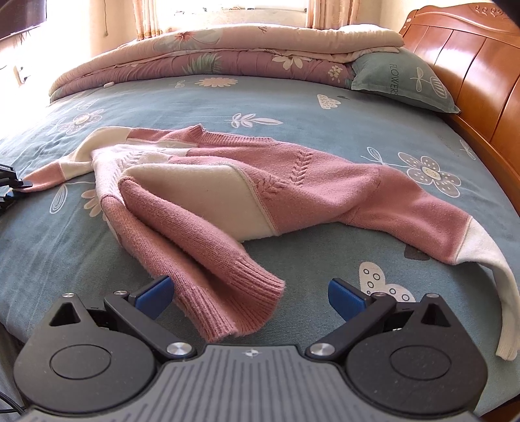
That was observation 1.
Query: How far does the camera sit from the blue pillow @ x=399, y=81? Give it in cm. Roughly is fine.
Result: 61 cm
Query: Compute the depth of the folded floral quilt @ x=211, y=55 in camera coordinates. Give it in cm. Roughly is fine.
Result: 80 cm
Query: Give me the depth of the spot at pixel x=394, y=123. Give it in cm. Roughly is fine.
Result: 55 cm
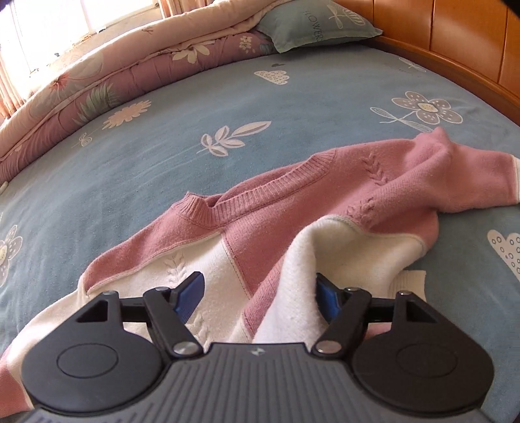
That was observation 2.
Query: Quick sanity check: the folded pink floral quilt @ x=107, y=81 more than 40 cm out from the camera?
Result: yes
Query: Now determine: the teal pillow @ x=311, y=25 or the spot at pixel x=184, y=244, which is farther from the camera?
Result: the teal pillow @ x=311, y=25
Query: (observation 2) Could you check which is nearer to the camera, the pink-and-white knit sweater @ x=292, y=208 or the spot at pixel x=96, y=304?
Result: the spot at pixel x=96, y=304
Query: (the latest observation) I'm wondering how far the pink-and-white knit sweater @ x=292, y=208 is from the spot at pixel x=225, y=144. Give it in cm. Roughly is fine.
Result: 18 cm
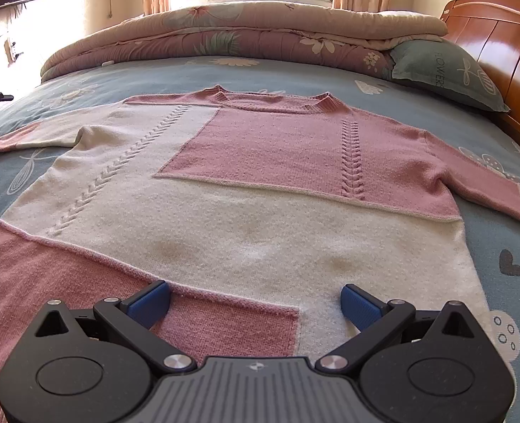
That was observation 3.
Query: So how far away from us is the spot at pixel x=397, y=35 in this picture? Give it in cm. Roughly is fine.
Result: 67 cm
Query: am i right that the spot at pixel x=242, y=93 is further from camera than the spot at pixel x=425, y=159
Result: yes
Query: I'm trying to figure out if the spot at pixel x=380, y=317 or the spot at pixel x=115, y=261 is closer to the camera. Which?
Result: the spot at pixel x=380, y=317
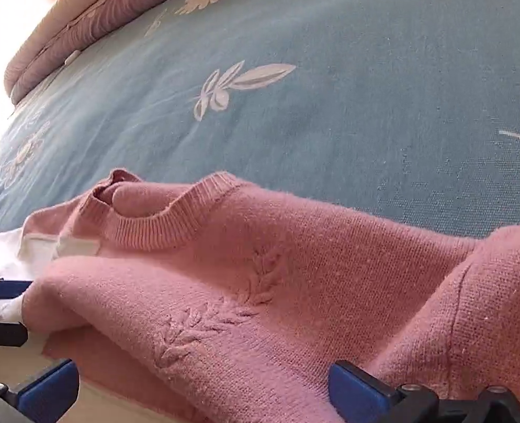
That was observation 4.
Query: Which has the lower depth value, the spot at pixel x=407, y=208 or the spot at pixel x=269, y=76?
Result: the spot at pixel x=407, y=208
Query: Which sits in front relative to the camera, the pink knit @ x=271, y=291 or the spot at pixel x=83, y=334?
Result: the pink knit @ x=271, y=291
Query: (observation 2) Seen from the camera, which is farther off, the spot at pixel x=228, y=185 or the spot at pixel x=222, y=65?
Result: the spot at pixel x=222, y=65
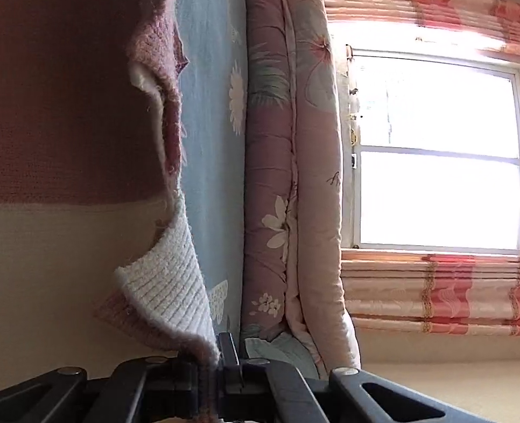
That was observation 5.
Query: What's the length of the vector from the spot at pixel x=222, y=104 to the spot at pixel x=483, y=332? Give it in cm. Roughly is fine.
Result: 239 cm
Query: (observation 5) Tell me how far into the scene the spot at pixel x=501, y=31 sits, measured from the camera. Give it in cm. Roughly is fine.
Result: 226 cm
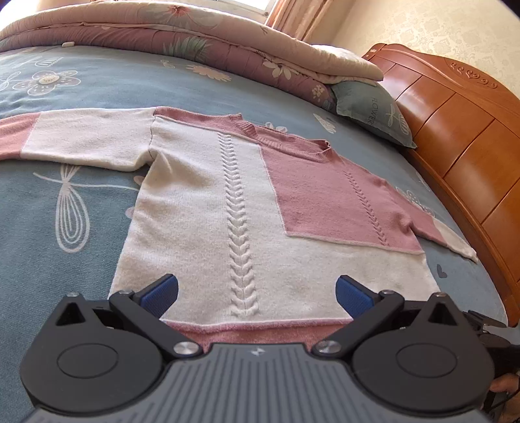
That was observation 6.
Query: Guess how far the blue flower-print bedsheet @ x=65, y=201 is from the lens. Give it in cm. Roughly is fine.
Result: 17 cm
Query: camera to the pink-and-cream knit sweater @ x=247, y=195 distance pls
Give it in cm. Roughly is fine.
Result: 27 cm
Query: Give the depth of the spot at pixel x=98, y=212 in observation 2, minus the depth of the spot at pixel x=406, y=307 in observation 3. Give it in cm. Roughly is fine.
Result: 22 cm
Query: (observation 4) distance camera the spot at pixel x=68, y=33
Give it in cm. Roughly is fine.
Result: 98 cm
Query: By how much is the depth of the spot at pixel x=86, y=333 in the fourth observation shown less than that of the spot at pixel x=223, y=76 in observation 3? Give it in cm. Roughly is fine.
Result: 29 cm
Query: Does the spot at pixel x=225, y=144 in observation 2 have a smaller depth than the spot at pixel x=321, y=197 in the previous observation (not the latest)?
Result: yes
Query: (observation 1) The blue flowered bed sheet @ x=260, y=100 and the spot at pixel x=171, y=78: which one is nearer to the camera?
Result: the blue flowered bed sheet @ x=260, y=100
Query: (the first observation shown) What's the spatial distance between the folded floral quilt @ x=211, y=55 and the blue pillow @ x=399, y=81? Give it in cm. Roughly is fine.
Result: 72 cm
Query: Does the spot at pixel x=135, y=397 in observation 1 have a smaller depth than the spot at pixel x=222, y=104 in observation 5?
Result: yes
